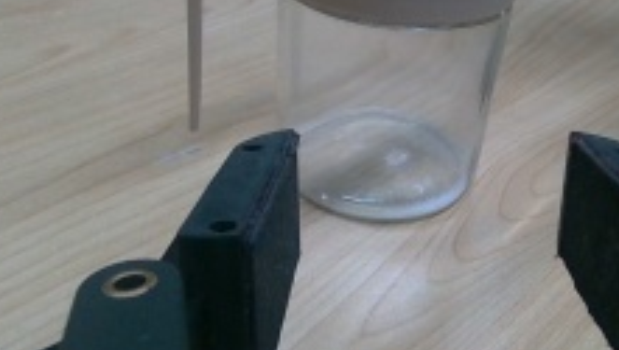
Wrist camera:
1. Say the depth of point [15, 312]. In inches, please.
Approximately 7.2 inches
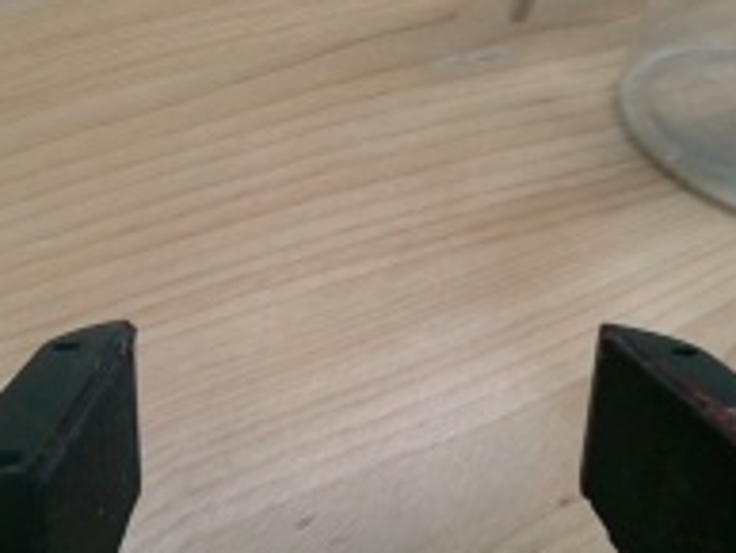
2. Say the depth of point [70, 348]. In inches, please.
Approximately 3.5 inches
